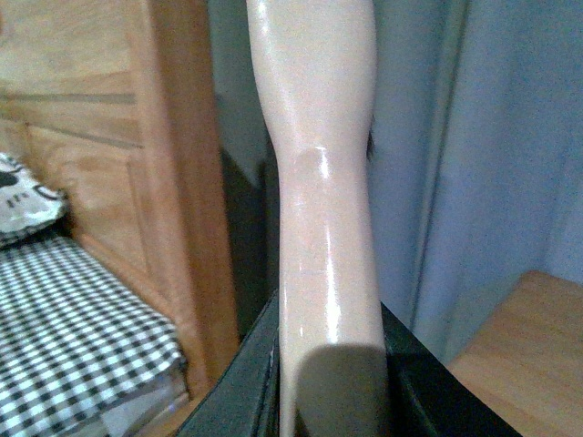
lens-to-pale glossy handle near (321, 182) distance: 3.4 inches
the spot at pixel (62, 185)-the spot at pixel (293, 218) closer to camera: the spot at pixel (293, 218)
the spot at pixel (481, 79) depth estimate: 18.8 inches
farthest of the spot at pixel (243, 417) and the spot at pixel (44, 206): the spot at pixel (44, 206)
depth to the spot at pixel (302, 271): 3.1 inches
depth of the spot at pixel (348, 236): 3.2 inches
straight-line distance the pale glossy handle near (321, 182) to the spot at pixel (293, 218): 0.4 inches
